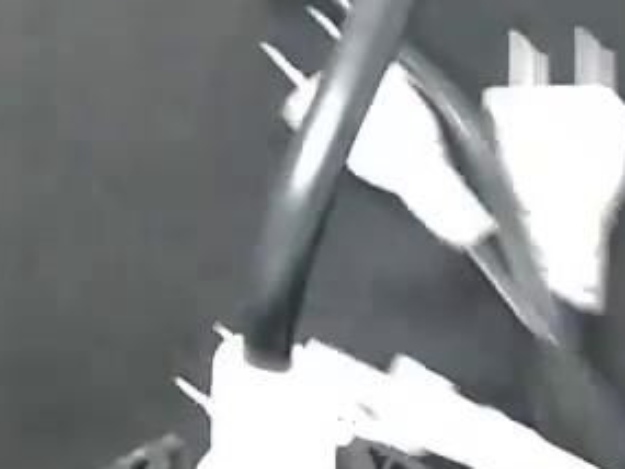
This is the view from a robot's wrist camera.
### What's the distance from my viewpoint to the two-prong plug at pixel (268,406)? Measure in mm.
121 mm.

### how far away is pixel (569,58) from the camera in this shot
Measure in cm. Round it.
21 cm.

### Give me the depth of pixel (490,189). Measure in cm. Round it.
19 cm.

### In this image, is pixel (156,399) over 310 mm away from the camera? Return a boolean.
False

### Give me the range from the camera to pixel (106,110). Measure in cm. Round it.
22 cm.

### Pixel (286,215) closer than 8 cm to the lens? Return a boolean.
False

